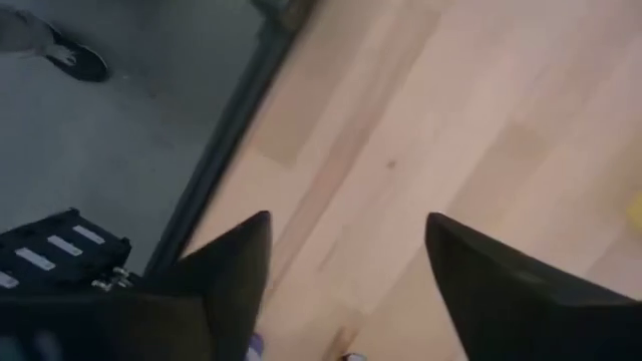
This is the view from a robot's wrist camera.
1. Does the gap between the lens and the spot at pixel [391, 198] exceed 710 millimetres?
No.
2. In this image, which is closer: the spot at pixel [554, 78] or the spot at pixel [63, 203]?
The spot at pixel [554, 78], it seems.
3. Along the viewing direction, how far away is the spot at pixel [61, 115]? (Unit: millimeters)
Around 1087 millimetres.
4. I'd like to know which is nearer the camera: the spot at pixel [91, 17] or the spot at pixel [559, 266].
The spot at pixel [559, 266], by the look of it.
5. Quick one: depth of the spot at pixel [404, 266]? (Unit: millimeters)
About 303 millimetres from the camera.
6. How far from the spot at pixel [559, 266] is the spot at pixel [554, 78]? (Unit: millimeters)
It's about 167 millimetres.
